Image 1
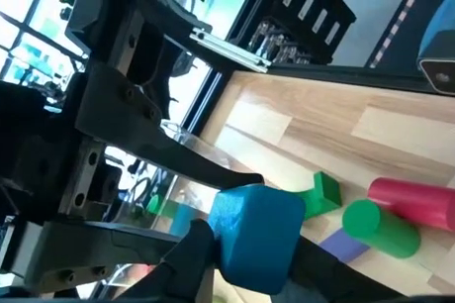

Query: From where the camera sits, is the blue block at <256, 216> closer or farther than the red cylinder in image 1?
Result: closer
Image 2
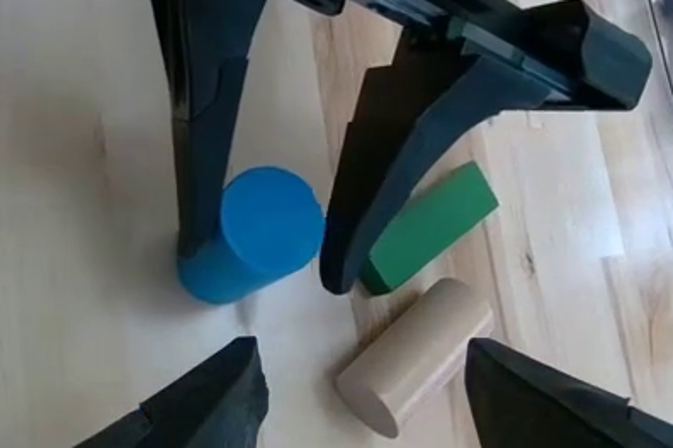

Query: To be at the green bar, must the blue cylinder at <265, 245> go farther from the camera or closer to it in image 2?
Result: farther
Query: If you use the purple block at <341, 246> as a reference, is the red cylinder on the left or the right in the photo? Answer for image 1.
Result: right
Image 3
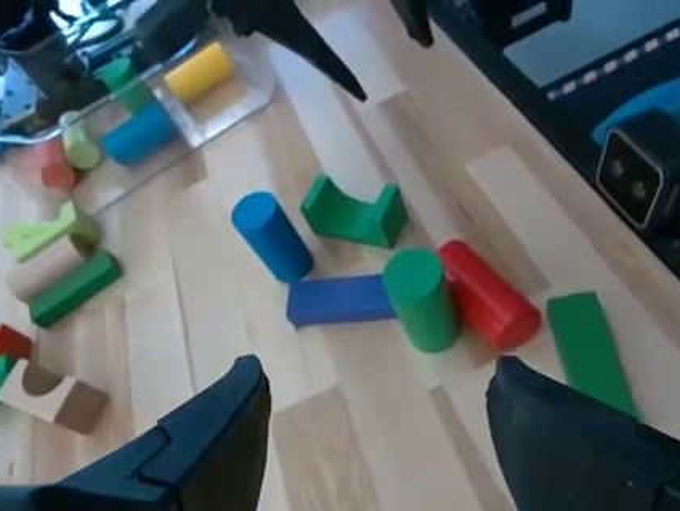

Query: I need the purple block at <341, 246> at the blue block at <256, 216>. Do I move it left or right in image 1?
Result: left
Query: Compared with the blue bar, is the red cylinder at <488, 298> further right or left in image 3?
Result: right
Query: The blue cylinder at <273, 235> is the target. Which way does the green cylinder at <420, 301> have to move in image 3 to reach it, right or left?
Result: left
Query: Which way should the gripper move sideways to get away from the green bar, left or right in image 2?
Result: left
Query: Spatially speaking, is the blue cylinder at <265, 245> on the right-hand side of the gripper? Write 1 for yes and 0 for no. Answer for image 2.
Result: 0
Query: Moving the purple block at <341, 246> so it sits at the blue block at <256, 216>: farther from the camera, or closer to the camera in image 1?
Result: closer
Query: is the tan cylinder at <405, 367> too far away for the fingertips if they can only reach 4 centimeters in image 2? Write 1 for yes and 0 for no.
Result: 1
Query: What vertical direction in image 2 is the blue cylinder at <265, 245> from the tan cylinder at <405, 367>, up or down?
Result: up
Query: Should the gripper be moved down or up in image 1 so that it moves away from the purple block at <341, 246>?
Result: up
